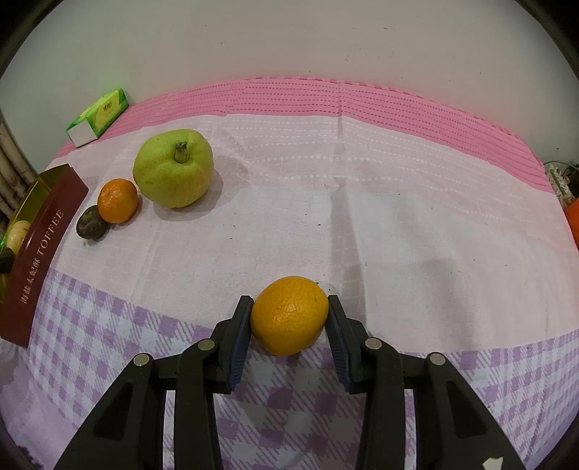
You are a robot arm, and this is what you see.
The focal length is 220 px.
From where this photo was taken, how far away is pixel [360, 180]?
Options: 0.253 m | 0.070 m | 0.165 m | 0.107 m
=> 0.165 m
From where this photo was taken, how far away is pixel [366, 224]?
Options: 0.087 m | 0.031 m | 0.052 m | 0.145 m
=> 0.145 m
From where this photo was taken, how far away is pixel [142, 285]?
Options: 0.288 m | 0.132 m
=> 0.132 m
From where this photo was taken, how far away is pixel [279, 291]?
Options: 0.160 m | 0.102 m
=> 0.102 m
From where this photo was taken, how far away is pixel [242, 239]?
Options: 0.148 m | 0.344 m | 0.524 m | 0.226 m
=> 0.148 m
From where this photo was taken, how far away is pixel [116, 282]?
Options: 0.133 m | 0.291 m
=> 0.133 m
